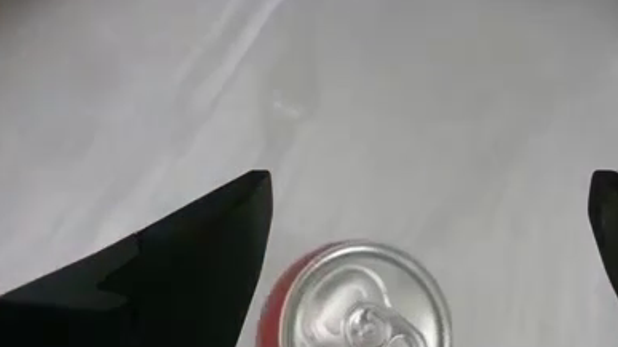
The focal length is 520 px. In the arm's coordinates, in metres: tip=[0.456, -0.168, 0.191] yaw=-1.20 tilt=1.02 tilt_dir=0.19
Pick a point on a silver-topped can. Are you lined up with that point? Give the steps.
Silver-topped can: pixel (355, 314)
Going straight down, the gripper lands at: (353, 288)
Error right in the picture: about 0.001 m
Error up in the picture: about -0.008 m
Picture right, in the arm's axes = (cos(yaw), sin(yaw)) = (cos(-1.20), sin(-1.20)) = (0.362, -0.932)
Picture up, in the arm's axes = (-sin(yaw), cos(yaw)) = (0.932, 0.362)
Move = error right * picture right + error up * picture up = 0.001 * (0.362, -0.932) + (-0.008) * (0.932, 0.362) = (-0.007, -0.004) m
Goal = tip + move = (0.456, -0.168) + (-0.007, -0.004) = (0.449, -0.172) m
Length of the move = sqrt((-0.007)^2 + (-0.004)^2) = 0.008 m
Lined up (within 0.02 m)? 0.008 < 0.02, so yes
